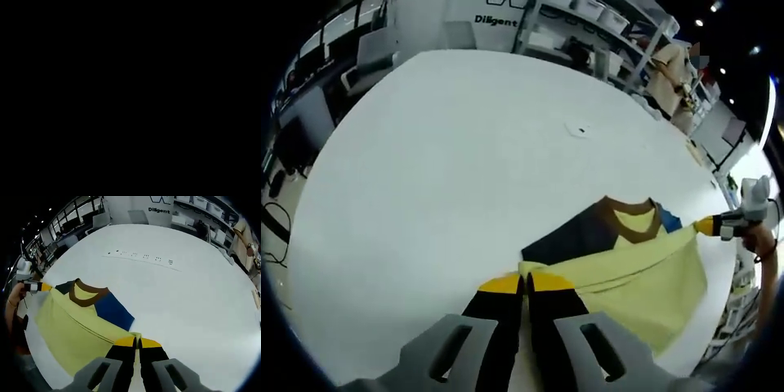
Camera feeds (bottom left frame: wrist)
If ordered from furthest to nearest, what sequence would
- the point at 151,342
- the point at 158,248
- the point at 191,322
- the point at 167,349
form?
the point at 158,248, the point at 191,322, the point at 167,349, the point at 151,342

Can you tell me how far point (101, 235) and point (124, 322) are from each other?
60.5cm

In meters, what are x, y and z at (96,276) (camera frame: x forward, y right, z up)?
(0.230, -0.114, 0.064)

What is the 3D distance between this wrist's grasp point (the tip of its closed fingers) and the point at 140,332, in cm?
2.1

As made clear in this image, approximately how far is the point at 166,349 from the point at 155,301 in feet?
0.338

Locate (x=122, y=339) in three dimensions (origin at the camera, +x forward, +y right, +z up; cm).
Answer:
(9.6, -1.6, -5.0)

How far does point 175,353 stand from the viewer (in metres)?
0.124

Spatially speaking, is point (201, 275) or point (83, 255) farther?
point (83, 255)

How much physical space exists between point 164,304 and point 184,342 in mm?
91

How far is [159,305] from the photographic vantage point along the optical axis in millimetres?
176

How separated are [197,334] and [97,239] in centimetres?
64.8

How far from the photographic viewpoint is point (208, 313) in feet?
0.511

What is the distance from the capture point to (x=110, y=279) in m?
0.221

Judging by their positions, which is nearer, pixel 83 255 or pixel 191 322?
pixel 191 322

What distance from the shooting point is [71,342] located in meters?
0.129

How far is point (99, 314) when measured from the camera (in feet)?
0.545

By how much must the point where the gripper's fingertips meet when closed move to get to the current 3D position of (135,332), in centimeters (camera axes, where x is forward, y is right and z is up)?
(2.4, -1.1, -0.7)

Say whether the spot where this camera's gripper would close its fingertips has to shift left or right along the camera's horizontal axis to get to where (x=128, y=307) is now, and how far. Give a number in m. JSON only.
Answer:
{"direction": "left", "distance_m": 0.027}

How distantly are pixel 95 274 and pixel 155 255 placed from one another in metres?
0.212

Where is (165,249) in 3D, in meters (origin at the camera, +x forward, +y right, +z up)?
(0.293, 0.122, 0.197)

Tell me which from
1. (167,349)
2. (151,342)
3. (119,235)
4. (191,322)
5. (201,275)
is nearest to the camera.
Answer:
(151,342)

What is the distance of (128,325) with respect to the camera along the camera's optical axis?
0.152 meters

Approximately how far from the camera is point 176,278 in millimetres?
212

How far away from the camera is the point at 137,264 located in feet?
0.805

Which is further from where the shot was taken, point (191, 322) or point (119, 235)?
point (119, 235)

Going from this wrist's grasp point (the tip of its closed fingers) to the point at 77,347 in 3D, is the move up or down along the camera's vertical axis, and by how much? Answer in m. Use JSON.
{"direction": "down", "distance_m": 0.045}

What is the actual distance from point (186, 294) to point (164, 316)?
85 mm
